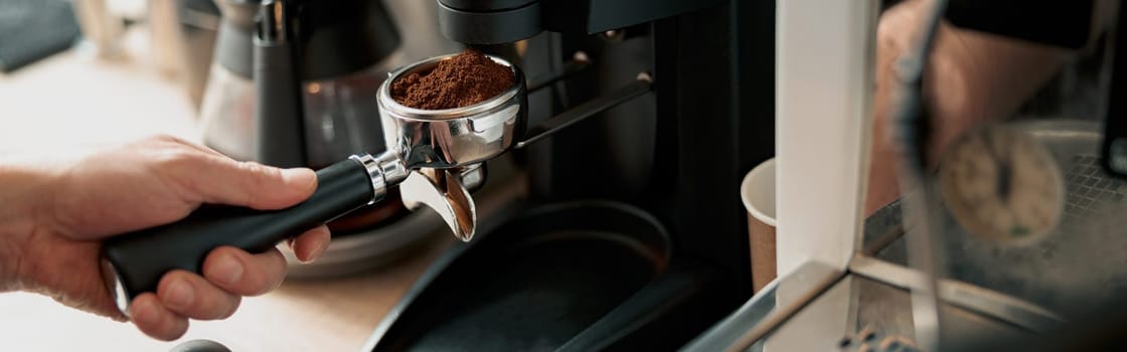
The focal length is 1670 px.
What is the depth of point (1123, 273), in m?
0.685
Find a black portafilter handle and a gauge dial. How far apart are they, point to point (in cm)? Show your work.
Black portafilter handle: at (239, 227), depth ≈ 71.3 cm
Gauge dial: at (1002, 185), depth ≈ 66.8 cm
Difference in the image plane ≈ 31.5 cm
Depth difference = 71.3 - 66.8 = 4.5 cm
Total distance = sqrt(difference in the image plane^2 + depth difference^2) = sqrt(31.5^2 + 4.5^2) = 31.8 cm
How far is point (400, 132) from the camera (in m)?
0.740
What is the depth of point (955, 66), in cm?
68.9
